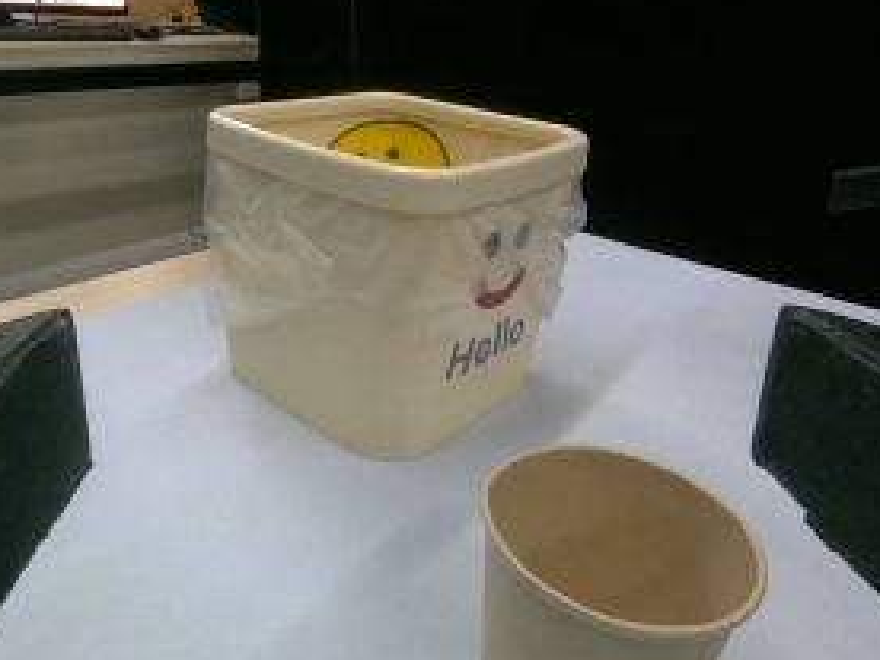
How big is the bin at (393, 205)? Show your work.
True size: about 18.5 cm
Opposite edges: (212, 268), (559, 282)
Apparent size = sqrt((559 - 212)^2 + (282 - 268)^2) = 347 px
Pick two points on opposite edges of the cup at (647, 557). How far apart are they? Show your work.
True size: about 7.5 cm
Opposite edges: (486, 557), (763, 557)
Apparent size = 763 - 486 = 277 px
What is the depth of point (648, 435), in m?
0.37
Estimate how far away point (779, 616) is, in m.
0.26
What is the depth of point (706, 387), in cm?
41.9
